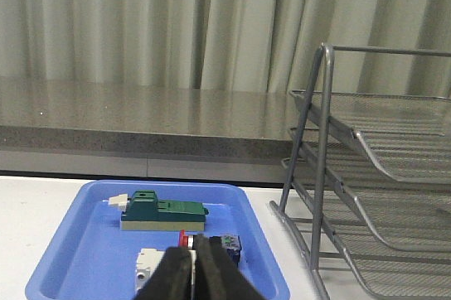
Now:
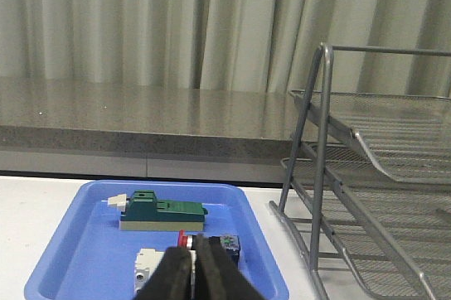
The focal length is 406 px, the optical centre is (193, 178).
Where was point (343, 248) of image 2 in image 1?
[344, 248]
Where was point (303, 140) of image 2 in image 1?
[303, 140]
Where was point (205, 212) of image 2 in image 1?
[206, 212]
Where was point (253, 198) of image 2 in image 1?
[253, 198]
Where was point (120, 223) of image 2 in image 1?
[121, 223]
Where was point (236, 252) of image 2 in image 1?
[237, 252]
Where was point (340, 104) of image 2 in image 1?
[341, 104]
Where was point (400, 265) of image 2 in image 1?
[401, 265]
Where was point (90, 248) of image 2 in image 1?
[91, 248]
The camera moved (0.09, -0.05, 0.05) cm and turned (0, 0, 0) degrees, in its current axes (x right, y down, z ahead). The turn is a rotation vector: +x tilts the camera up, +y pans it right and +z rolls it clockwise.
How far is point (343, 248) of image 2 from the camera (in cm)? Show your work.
Match in image 1: (344, 248)
Lens distortion: small
Corrected for the turn = (344, 248) rotated by (0, 0, 0) degrees = (344, 248)
Parallax in x = 344 - 343 = 1 px, too small to triangulate
Depth ≈ 41.8 cm
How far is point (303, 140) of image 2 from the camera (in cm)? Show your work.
Match in image 1: (303, 140)
Lens distortion: small
Corrected for the turn = (303, 140) rotated by (0, 0, 0) degrees = (303, 140)
Parallax in x = 303 - 303 = 0 px, too small to triangulate
Depth ≈ 57.1 cm
